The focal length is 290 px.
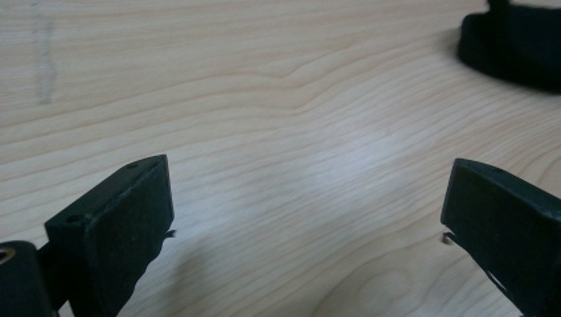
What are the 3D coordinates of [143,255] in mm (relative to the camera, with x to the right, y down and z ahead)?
(-36, 26, 75)

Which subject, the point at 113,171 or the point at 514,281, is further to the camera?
the point at 113,171

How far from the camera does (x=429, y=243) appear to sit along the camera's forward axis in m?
0.117

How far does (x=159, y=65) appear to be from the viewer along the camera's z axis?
0.161 metres

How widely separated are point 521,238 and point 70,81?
0.193 meters

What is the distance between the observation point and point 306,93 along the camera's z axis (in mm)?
161

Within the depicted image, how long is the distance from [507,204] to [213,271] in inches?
3.62

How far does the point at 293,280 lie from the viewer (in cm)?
10.5

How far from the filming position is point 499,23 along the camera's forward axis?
179 millimetres

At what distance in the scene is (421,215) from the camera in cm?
12.5

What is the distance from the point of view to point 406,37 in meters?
0.204

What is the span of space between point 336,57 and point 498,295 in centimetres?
14.6

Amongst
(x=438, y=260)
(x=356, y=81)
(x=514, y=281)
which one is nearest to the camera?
(x=514, y=281)

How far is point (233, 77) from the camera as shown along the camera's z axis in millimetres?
162

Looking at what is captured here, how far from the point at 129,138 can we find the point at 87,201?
76 mm

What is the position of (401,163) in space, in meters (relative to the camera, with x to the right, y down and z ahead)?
(0.060, 0.002, 0.140)

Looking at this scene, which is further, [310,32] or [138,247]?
[310,32]

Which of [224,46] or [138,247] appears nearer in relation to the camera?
[138,247]

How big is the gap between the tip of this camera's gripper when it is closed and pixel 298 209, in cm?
1.7

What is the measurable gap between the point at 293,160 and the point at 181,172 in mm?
50

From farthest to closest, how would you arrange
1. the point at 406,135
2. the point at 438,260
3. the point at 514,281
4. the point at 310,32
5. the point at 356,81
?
the point at 310,32 > the point at 356,81 > the point at 406,135 > the point at 438,260 > the point at 514,281

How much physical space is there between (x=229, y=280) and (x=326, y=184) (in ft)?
0.187

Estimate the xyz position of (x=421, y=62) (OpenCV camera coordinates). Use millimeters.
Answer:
(94, -63, 189)

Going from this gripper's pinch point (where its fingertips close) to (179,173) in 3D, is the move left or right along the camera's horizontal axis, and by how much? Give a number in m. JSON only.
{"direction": "left", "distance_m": 0.054}

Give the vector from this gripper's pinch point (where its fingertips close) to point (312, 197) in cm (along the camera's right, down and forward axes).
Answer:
(0.4, 1.0, 1.2)

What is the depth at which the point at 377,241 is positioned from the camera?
4.58 inches

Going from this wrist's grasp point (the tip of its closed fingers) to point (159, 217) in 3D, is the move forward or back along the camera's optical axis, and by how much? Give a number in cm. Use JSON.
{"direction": "back", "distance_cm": 3.0}
